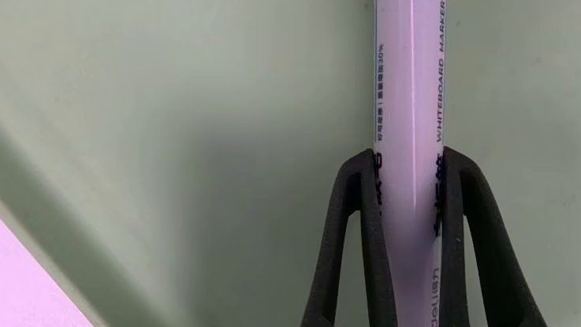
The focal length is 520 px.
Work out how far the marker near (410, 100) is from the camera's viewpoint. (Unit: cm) Close to 10.2 centimetres.
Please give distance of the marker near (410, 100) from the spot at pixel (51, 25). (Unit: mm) About 90 millimetres apart.
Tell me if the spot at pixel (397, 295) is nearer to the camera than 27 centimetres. yep
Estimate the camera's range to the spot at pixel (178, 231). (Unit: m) The camera is 0.133 metres from the spot at pixel (178, 231).
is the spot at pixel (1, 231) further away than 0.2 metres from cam nope
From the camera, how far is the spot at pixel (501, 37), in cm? Somewhere near 12.5 centimetres.
